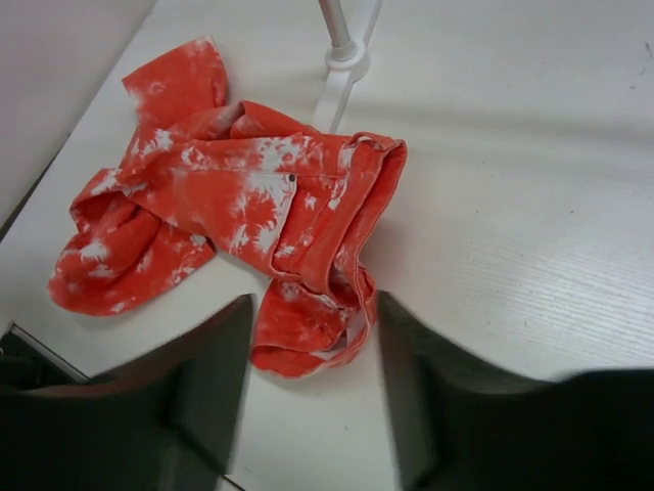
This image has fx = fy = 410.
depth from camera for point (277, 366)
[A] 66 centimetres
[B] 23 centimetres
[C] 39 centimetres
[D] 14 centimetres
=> C
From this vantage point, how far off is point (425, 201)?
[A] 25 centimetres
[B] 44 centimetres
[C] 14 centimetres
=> B
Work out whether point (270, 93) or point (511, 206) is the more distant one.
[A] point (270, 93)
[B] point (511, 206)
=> A
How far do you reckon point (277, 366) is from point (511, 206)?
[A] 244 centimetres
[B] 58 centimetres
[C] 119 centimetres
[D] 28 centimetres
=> D
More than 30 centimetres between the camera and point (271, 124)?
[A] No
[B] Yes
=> B
